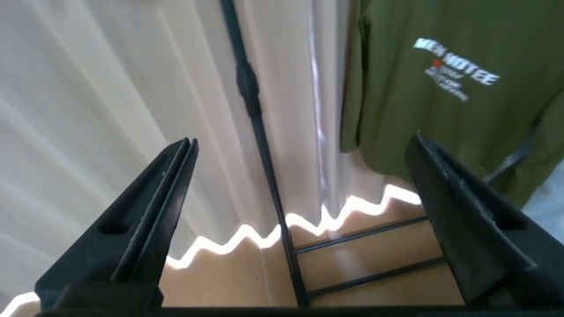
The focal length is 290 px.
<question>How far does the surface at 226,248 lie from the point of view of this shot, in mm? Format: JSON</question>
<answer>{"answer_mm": 1152}</answer>
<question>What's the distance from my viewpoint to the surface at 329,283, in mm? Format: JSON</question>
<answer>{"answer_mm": 998}</answer>
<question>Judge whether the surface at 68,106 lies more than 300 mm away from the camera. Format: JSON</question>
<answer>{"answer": true}</answer>
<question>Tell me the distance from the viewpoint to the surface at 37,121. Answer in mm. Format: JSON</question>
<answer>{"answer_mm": 610}</answer>
